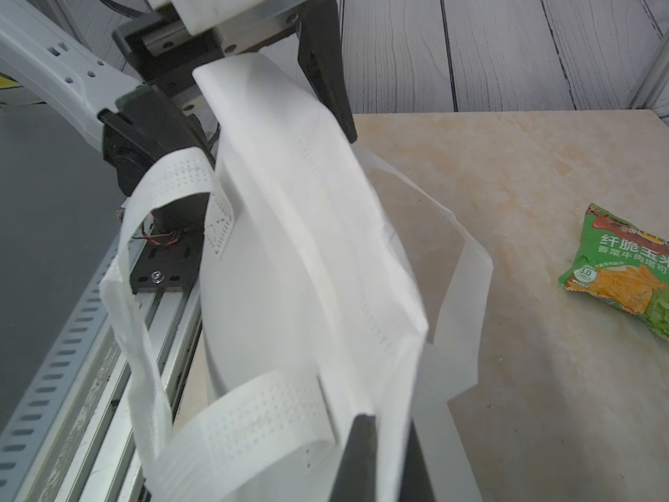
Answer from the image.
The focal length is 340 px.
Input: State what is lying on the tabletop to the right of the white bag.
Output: A green snack packet is lying to the right of the white bag.
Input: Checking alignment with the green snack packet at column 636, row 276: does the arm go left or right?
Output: right
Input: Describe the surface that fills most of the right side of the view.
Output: It is a smooth, beige tabletop with a mottled, marble-like look.
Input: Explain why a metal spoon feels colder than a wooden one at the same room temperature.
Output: Metal conducts heat away from your hand faster than wood does.
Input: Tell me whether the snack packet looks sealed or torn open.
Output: It looks sealed.
